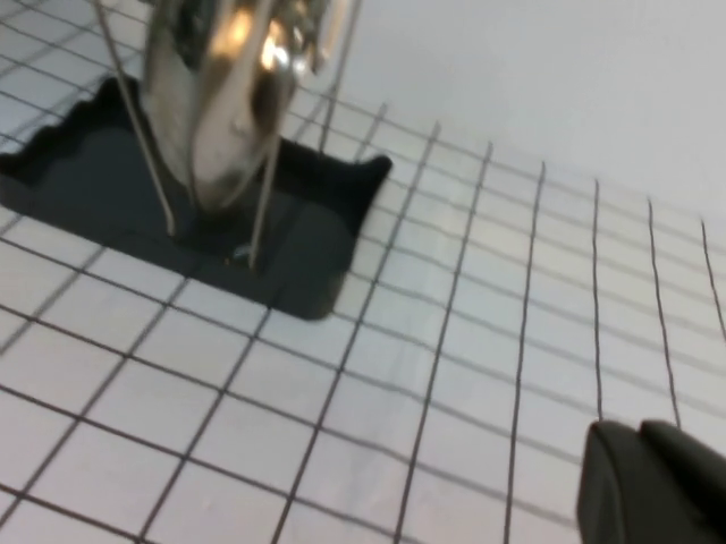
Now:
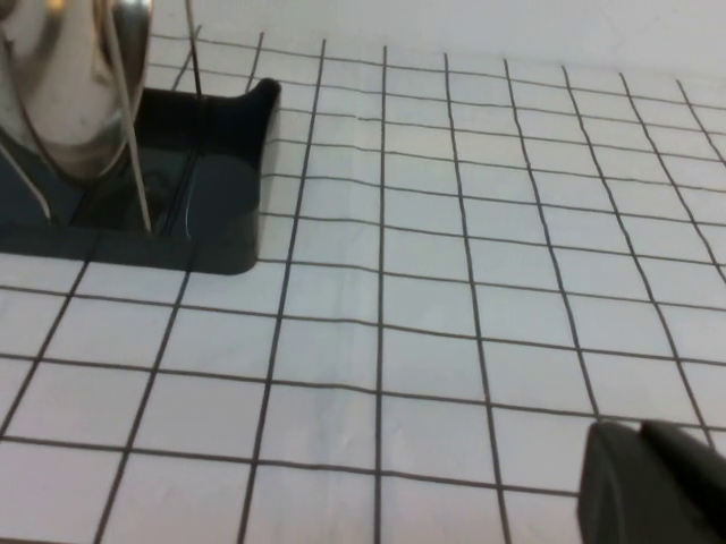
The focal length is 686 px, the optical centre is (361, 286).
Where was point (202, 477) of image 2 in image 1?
[243, 498]
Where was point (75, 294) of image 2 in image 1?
[171, 304]
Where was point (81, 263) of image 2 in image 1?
[182, 278]
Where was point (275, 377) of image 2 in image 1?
[324, 425]
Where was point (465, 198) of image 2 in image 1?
[529, 304]
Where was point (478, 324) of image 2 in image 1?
[515, 422]
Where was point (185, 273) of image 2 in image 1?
[267, 308]
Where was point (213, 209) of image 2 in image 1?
[304, 256]
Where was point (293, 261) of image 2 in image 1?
[363, 322]
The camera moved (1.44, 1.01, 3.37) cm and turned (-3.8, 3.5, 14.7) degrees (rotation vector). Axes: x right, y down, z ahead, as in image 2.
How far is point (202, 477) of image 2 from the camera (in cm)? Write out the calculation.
In image 1: (243, 498)
Lens distortion: small
With the camera's turn undone = (243, 498) rotated by (3.8, -3.5, -14.7) degrees = (254, 479)
Shift in x = 254 - 202 = 52 px
Pixels from centre = 254 - 361 = -107 px
Depth = (focal length * move right - pixels from centre * move ahead) / shift = (686 * 1.44 - (-107) * 3.37) / 52 = (987.84 - (-360.59)) / 52 = 1348.43 / 52 = 25.9 cm
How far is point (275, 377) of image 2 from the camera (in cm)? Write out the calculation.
In image 1: (324, 425)
Lens distortion: small
With the camera's turn undone = (324, 425) rotated by (3.8, -3.5, -14.7) degrees = (313, 389)
Shift in x = 313 - 275 = 38 px
Pixels from centre = 313 - 361 = -48 px
Depth = (focal length * move right - pixels from centre * move ahead) / shift = (686 * 1.44 - (-48) * 3.37) / 38 = (987.84 - (-161.76)) / 38 = 1149.6 / 38 = 30.3 cm
